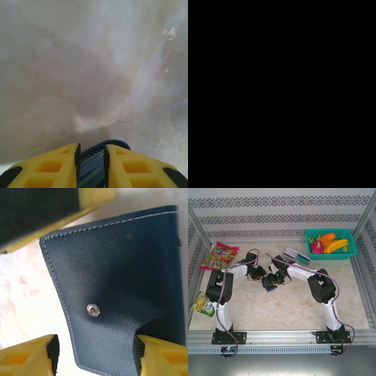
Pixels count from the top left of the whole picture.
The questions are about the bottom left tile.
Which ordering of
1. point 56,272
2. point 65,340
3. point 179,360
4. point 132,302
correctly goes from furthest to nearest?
point 65,340 > point 56,272 > point 132,302 > point 179,360

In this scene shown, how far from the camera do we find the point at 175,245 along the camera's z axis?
77mm

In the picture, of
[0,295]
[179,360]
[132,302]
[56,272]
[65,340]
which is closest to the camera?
[179,360]

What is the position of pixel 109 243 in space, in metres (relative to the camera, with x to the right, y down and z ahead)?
(0.009, -0.022, 0.086)

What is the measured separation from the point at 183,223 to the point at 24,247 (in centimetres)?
15.2

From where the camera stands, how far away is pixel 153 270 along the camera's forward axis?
81 mm

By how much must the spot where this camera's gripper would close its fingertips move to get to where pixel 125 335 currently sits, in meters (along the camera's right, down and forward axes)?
(0.018, -0.002, 0.005)

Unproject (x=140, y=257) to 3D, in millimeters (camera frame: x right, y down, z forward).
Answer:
(25, -13, 81)

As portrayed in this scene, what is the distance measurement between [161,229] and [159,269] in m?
0.020

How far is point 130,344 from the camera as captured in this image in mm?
98

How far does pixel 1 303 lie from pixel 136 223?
0.768 feet

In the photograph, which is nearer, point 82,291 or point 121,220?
point 121,220

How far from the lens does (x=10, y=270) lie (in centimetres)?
19.7

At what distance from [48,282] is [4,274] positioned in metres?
0.092

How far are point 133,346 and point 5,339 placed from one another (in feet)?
0.793

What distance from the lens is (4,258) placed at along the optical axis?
0.199 m

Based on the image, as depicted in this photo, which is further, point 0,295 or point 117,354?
point 0,295

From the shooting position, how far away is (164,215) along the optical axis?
0.074 metres

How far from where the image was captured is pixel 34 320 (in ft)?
0.619

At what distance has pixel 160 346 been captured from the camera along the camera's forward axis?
0.072 m

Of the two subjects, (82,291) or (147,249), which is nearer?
(147,249)

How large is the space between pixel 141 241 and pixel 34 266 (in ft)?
0.404

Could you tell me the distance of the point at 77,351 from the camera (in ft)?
0.402

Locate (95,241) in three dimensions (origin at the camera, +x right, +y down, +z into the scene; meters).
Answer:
(0.001, -0.024, 0.090)

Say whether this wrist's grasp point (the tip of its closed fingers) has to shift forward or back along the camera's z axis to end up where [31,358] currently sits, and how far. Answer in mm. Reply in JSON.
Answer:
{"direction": "back", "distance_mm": 29}

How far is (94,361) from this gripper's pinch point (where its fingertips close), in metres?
0.033

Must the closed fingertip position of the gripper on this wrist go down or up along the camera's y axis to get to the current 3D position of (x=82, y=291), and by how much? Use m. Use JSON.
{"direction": "up", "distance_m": 0.030}
